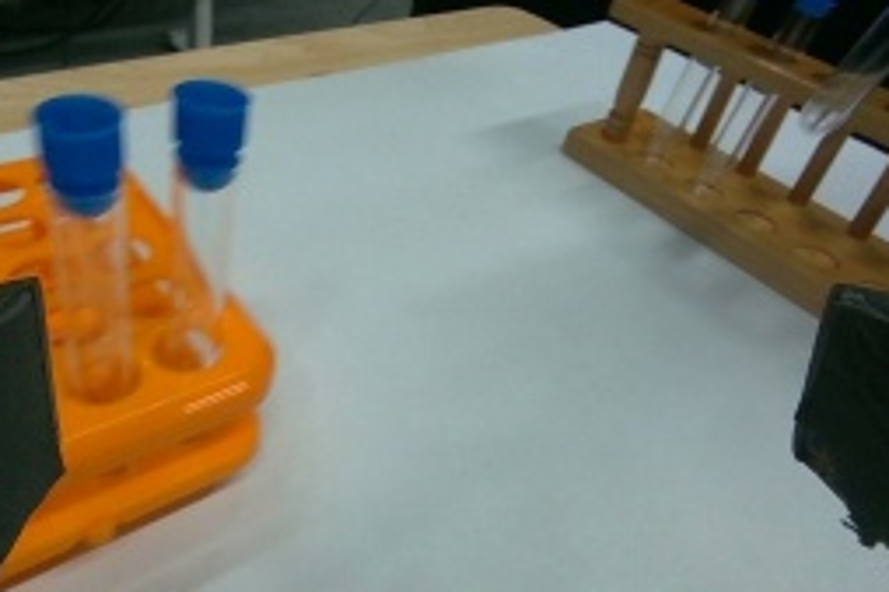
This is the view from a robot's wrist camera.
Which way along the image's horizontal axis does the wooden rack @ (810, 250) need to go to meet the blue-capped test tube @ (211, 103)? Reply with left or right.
left
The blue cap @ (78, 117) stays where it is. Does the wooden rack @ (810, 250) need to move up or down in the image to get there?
up
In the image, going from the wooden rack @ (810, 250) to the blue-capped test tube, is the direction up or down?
up
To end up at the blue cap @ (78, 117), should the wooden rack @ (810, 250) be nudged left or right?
left
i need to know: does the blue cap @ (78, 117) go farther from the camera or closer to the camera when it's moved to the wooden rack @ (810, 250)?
farther
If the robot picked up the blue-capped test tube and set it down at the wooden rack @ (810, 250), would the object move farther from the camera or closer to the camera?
farther
